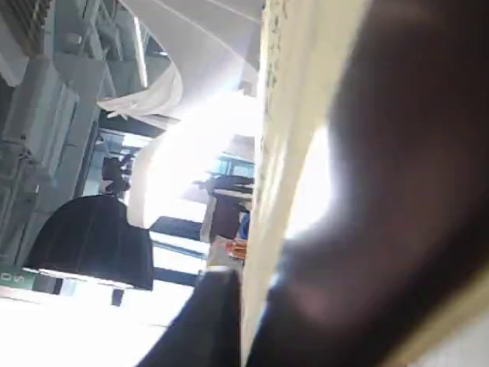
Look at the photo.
What's the actual width across the lamp at (88,247), in metres? A rough figure will do. ~0.7 m
How far into the scene is the lamp at (88,247), counting from the camera, in metres? A rough figure will do. ~4.2 m
